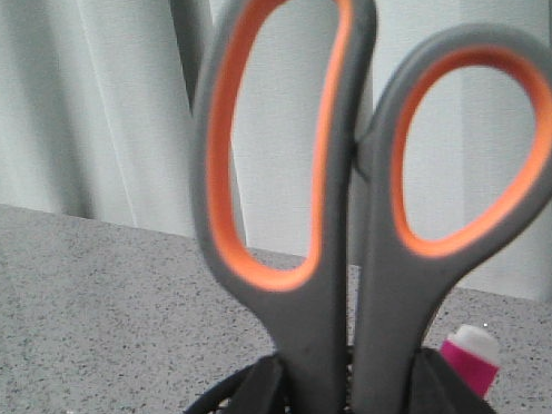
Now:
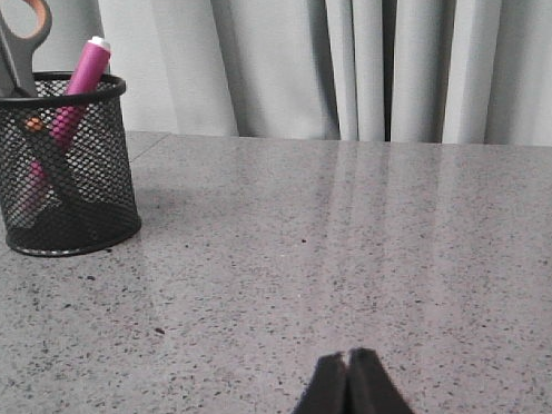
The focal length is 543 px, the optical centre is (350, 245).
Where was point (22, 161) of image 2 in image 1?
out of view
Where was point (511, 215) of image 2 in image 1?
out of view
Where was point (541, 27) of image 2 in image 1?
out of view
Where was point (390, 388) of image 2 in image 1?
on the gripper
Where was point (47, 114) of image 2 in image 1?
out of view
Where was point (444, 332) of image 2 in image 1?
out of view
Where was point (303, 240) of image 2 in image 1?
out of view
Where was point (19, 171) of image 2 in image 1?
out of view
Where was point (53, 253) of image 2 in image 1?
out of view
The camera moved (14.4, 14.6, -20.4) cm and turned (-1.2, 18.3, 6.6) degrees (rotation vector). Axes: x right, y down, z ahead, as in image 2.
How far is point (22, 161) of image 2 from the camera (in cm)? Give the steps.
Match in image 1: out of view, so can't triangulate
Depth ≈ 31.5 cm
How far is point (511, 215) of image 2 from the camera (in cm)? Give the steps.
Match in image 1: out of view, so can't triangulate
Depth ≈ 40.9 cm
